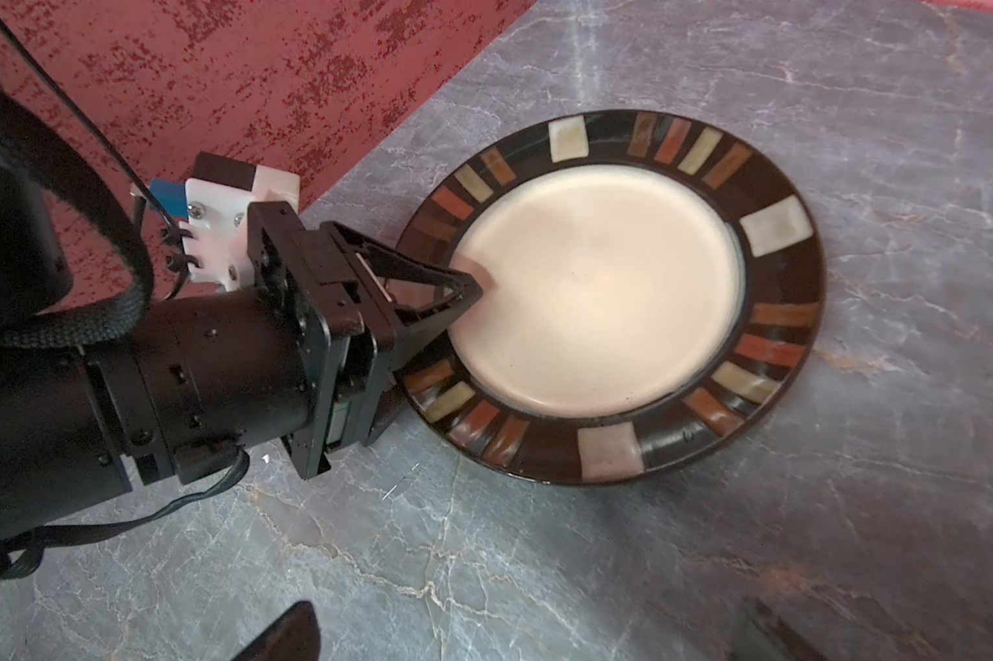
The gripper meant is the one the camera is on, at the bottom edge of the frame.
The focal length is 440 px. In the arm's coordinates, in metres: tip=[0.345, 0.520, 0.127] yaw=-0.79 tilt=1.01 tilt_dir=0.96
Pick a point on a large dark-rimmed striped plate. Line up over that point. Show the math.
Large dark-rimmed striped plate: at (610, 449)
Spot straight below the gripper: (580, 638)
Offset right in the picture ≈ 0.022 m
Offset up in the picture ≈ 0.067 m
Picture right, in the arm's axes = (cos(yaw), sin(yaw)) = (cos(-0.79), sin(-0.79)) = (0.704, -0.710)
Picture up, in the arm's axes = (-sin(yaw), cos(yaw)) = (0.710, 0.704)
Move = offset right × picture right + offset up × picture up = 0.022 × (0.704, -0.710) + 0.067 × (0.710, 0.704) = (0.063, 0.032) m
New position = tip + move = (0.345, 0.520) + (0.063, 0.032) = (0.408, 0.552) m
Length of the move = √(0.063² + 0.032²) = 0.071 m
Lined up before the move (within 0.02 m)? 0.071 ≥ 0.02, so no
